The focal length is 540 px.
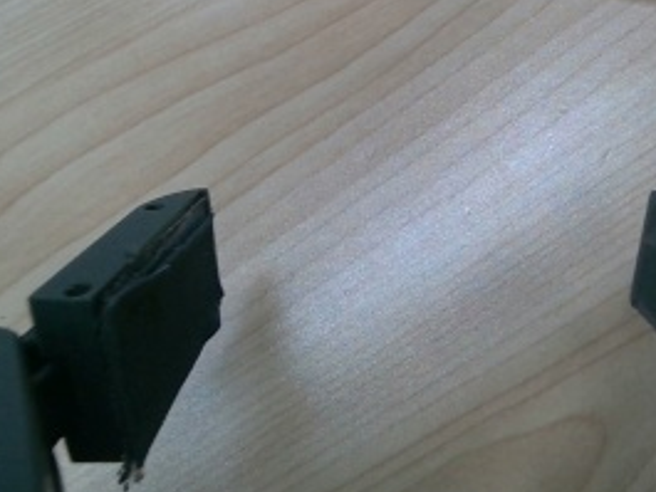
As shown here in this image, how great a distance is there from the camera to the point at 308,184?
128 millimetres

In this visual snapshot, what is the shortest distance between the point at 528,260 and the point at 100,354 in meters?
0.09

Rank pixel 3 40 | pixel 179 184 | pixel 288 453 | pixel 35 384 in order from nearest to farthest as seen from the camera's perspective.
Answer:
1. pixel 35 384
2. pixel 288 453
3. pixel 179 184
4. pixel 3 40

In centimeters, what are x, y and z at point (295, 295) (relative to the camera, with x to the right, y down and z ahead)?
(-0.7, 1.1, 11.9)

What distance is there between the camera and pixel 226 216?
0.13 meters

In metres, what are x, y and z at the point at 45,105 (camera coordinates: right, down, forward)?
(-0.072, -0.036, 0.146)

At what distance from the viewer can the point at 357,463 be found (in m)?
0.11

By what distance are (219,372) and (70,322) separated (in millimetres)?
51

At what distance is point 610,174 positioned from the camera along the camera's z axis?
0.385ft

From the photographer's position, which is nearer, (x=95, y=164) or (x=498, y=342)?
(x=498, y=342)

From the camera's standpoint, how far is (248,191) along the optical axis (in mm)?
129

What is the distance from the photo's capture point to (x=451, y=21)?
13.8 cm

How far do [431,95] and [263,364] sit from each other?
7.5cm

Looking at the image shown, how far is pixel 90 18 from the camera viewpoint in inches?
6.06

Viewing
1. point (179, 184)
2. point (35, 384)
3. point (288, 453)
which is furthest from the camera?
point (179, 184)

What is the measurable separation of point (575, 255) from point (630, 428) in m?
0.04

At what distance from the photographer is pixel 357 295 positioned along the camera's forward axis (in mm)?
117

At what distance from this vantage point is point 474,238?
11.7 cm

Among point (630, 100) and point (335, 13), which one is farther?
point (335, 13)

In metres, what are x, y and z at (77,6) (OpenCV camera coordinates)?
(-0.069, -0.067, 0.156)

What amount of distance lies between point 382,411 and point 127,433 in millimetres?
52

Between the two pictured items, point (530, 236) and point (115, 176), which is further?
point (115, 176)

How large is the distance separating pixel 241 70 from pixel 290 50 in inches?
0.54
